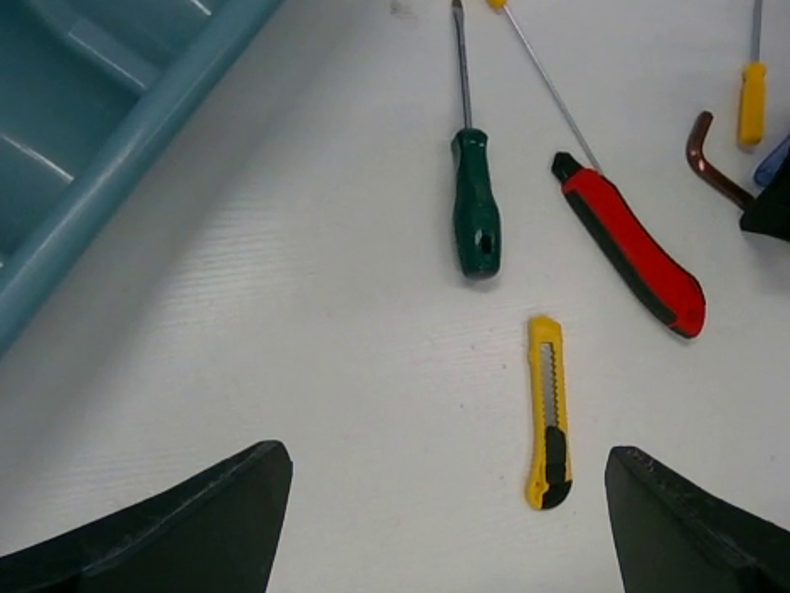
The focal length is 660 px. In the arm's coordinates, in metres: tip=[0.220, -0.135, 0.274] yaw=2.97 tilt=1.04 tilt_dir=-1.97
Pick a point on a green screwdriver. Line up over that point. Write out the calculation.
Green screwdriver: at (475, 219)
Spot straight below the gripper: (308, 457)
Offset right in the image ≈ 0.092 m
Offset up in the image ≈ 0.147 m
Image right, in the arm's axes = (cos(yaw), sin(yaw)) = (cos(2.97), sin(2.97)) = (-0.985, 0.171)
Image up, in the arm's axes = (-sin(yaw), cos(yaw)) = (-0.171, -0.985)
Move = offset right × image right + offset up × image up = 0.092 × (-0.985, 0.171) + 0.147 × (-0.171, -0.985) = (-0.116, -0.129) m
Target = tip + move = (0.220, -0.135) + (-0.116, -0.129) = (0.104, -0.264) m
Distance to move = √((-0.116)² + (-0.129)²) = 0.173 m
Already lined up (within 0.02 m)? 0.173 ≥ 0.02, so no
